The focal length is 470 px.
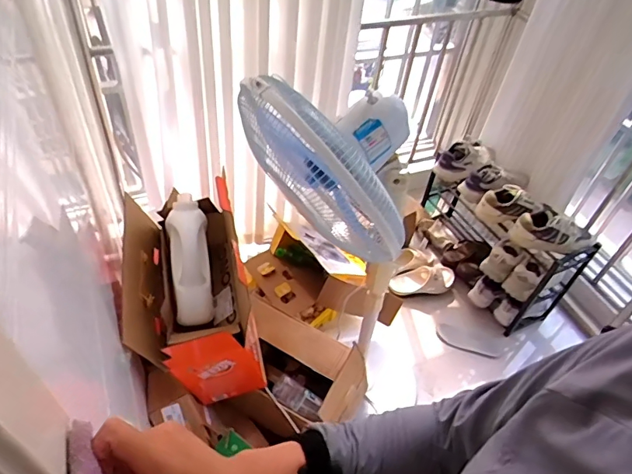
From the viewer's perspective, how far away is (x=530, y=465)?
254mm

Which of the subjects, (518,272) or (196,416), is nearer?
(196,416)

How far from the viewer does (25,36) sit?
3.590 ft

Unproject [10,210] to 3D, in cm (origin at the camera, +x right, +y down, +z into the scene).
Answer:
(-83.4, -7.1, 128.8)

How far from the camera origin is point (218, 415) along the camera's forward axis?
4.200ft

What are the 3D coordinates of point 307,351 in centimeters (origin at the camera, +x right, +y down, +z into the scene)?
(-2.3, 30.8, 126.9)

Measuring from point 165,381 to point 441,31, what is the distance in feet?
4.79

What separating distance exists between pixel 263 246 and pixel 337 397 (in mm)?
788

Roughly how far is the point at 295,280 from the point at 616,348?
137.2 cm

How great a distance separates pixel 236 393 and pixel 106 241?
0.75m

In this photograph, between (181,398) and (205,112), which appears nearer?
(181,398)

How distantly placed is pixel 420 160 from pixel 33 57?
148.4 cm

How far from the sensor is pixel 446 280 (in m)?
1.78

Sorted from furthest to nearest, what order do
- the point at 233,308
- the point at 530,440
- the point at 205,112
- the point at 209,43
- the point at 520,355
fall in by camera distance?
the point at 520,355, the point at 205,112, the point at 209,43, the point at 233,308, the point at 530,440

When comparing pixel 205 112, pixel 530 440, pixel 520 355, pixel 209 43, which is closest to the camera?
pixel 530 440

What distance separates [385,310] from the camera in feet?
5.08

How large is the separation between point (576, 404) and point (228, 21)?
1189 mm

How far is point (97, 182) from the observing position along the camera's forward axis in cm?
145.0

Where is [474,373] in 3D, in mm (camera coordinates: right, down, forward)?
(535, 460, 1594)

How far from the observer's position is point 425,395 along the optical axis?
151.0 cm

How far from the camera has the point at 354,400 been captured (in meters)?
1.24

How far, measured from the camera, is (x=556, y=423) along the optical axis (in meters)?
0.25

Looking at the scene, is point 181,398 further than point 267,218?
No
